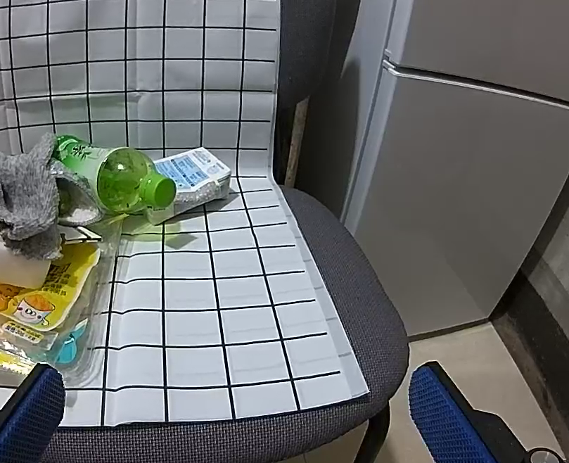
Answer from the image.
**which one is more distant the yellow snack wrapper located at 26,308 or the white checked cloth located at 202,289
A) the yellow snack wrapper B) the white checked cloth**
B) the white checked cloth

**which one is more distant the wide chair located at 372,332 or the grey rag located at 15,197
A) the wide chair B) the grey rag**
A) the wide chair

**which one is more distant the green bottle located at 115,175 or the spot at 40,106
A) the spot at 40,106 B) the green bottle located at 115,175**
A) the spot at 40,106

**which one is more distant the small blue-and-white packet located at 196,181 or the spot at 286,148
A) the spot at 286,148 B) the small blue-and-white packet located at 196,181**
A) the spot at 286,148

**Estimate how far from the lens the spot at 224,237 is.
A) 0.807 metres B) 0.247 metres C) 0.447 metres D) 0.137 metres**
C) 0.447 metres

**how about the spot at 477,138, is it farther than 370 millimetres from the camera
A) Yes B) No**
A) Yes

